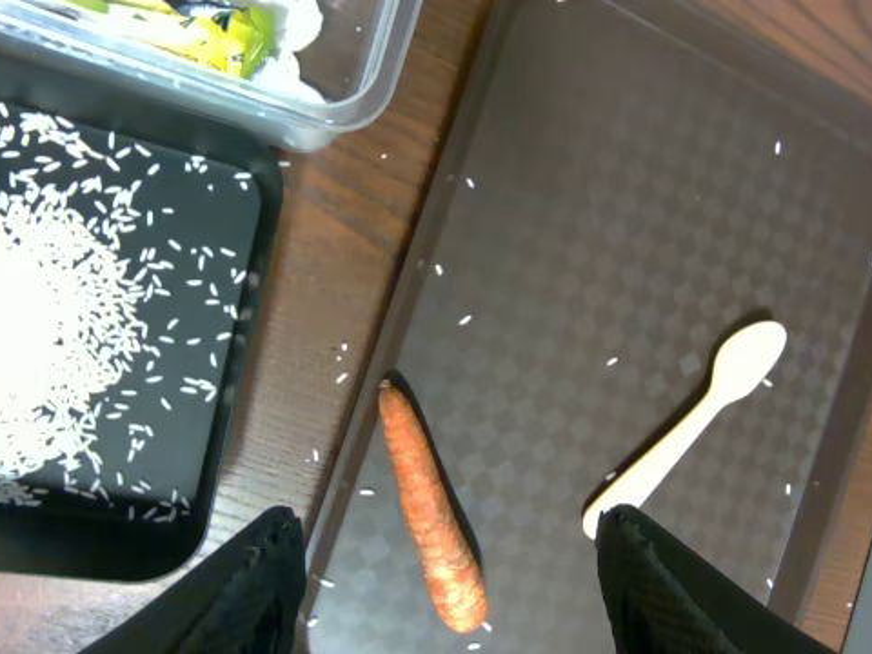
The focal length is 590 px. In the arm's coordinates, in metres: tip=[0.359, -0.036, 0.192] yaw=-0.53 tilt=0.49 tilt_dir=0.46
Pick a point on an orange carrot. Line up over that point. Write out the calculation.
Orange carrot: pixel (455, 584)
Going straight down, the gripper lands at: (327, 377)
Error right in the image: about 0.057 m
Error up in the image: about -0.097 m
Image right, in the arm's axes = (cos(yaw), sin(yaw)) = (cos(-0.53), sin(-0.53)) = (0.863, -0.506)
Image up, in the arm's axes = (-sin(yaw), cos(yaw)) = (0.506, 0.863)
Move = error right * image right + error up * image up = 0.057 * (0.863, -0.506) + (-0.097) * (0.506, 0.863) = (0.000, -0.113) m
Target = tip + move = (0.359, -0.036) + (0.000, -0.113) = (0.359, -0.149) m
Length of the move = sqrt(0.000^2 + (-0.113)^2) = 0.113 m
Lined up before the move (within 0.02 m)? 0.113 >= 0.02, so no
